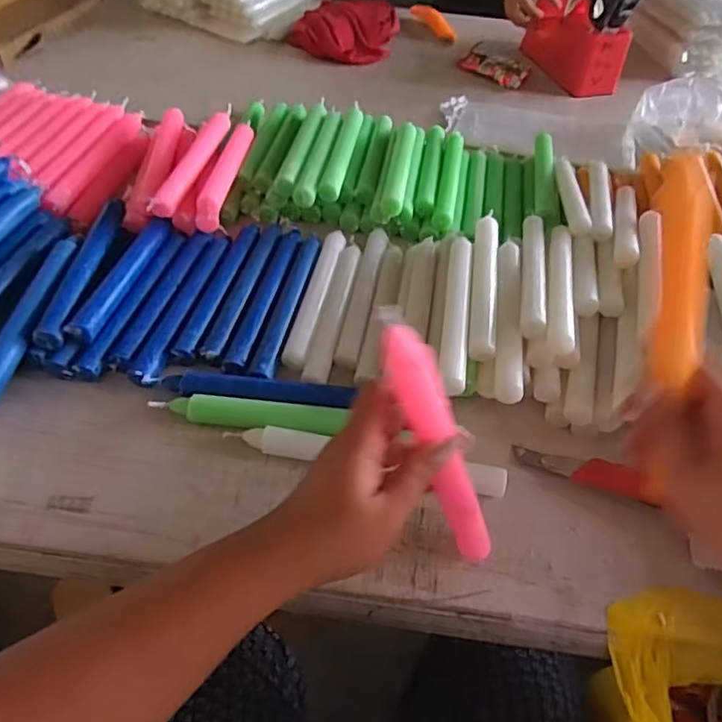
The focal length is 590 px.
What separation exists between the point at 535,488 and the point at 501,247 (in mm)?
249

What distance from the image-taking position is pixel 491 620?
0.392 meters

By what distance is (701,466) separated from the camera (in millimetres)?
291

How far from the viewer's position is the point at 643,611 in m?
0.388

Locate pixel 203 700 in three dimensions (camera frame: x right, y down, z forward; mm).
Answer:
(-132, 288, 501)

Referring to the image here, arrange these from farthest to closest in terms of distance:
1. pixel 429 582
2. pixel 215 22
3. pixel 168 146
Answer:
pixel 215 22
pixel 168 146
pixel 429 582

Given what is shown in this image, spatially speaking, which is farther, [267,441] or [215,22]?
[215,22]

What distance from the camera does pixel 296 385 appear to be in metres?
0.497

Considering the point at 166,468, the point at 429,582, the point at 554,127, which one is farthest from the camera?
the point at 554,127

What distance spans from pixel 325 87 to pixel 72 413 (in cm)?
68.7

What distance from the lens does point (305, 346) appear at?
0.526 meters

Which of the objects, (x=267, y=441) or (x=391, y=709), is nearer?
(x=267, y=441)

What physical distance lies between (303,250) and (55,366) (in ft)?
0.842

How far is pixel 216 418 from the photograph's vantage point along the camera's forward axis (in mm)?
471

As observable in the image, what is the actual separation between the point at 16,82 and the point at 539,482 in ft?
2.785

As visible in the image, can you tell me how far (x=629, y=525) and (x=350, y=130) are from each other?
0.554 metres

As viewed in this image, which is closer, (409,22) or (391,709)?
(391,709)

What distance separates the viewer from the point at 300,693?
2.029 feet

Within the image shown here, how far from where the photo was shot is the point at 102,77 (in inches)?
34.05

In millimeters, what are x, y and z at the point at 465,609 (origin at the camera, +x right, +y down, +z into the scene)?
(71, 170, 394)

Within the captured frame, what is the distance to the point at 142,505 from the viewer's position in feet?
1.419

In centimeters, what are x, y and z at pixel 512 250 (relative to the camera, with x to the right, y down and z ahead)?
(14.9, -10.8, 57.0)

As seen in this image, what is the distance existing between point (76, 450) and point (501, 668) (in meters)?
0.412
